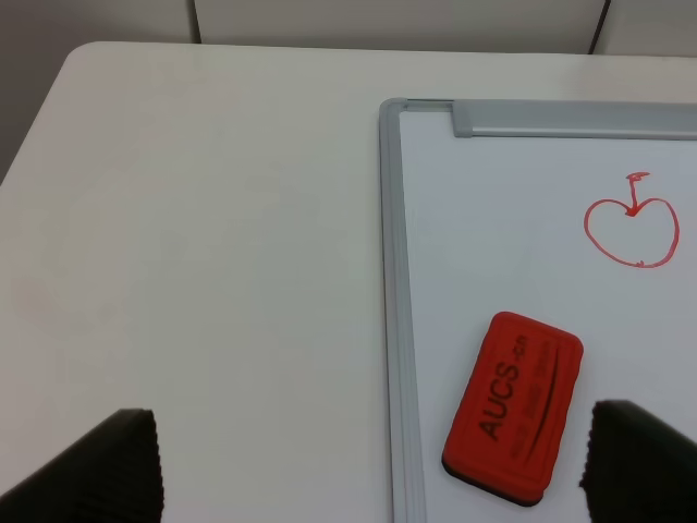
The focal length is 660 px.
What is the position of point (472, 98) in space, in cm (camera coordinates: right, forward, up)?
(11.2, 59.6, 14.3)

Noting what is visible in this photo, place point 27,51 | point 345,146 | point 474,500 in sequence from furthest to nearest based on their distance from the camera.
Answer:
point 27,51 → point 345,146 → point 474,500

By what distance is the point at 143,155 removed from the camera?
0.54 meters

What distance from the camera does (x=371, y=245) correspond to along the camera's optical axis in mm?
482

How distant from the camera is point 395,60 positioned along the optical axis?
0.63 m

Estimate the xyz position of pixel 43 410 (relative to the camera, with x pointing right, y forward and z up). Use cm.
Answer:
(-17.9, 39.3, -8.9)

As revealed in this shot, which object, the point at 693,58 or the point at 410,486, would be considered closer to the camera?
the point at 410,486

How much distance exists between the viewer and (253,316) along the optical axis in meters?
0.44

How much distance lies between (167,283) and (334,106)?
0.754 feet

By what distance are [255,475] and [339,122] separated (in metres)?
0.32

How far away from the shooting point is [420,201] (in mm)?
511

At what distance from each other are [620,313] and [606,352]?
3.5cm

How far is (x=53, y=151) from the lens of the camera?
1.772 feet

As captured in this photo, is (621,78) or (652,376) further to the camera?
(621,78)

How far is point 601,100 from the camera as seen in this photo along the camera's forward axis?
598 mm

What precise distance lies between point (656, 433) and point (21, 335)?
0.41 metres

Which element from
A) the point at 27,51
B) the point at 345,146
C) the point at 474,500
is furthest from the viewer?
the point at 27,51

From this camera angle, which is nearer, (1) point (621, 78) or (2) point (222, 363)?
(2) point (222, 363)

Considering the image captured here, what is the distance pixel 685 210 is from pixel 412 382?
264 mm

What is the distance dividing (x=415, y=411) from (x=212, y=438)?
0.12 m

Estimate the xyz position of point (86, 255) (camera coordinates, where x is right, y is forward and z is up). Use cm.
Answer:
(-18.4, 47.1, 0.2)

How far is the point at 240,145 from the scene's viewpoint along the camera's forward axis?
1.806ft

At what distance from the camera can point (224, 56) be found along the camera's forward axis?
2.074 ft
